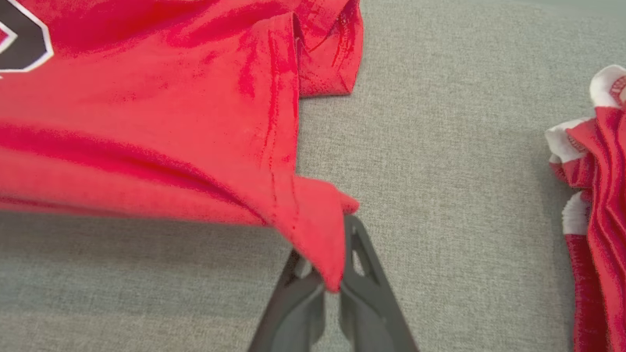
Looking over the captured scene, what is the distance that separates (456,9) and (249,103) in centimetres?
18.9

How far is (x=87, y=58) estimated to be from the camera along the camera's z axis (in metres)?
0.21

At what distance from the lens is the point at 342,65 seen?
0.784ft

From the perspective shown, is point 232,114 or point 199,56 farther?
point 199,56

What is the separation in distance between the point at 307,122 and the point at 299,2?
0.07 m

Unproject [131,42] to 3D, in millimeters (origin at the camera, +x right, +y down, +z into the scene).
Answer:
(-104, -77, 224)

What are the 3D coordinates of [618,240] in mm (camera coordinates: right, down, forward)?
(124, 26, 151)

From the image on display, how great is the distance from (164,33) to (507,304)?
233mm

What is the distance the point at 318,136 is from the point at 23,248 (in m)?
0.16

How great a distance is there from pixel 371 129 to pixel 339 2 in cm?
7.8

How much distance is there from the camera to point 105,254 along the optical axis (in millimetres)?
182

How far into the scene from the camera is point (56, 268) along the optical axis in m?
0.18

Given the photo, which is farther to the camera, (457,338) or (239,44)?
(239,44)

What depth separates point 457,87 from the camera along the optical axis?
244 mm

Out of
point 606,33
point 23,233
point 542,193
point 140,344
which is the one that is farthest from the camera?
point 606,33

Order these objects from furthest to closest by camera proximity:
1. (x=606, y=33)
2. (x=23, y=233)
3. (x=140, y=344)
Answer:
(x=606, y=33), (x=23, y=233), (x=140, y=344)

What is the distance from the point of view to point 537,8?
0.30m

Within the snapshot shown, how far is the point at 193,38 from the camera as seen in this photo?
223mm

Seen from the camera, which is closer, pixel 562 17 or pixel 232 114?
pixel 232 114

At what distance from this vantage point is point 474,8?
29.3cm

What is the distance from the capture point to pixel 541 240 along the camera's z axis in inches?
7.60

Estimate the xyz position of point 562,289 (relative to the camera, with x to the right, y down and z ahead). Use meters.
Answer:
(0.122, 0.055, 0.181)

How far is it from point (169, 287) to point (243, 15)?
0.15 m
